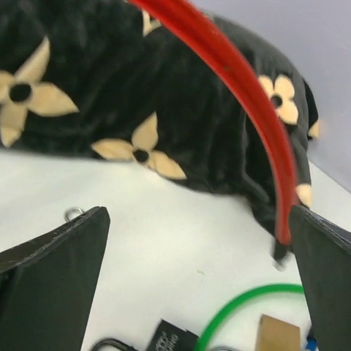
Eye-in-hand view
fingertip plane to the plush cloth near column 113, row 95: 30.5 centimeters
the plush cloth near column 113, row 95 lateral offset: left by 12.8 centimeters
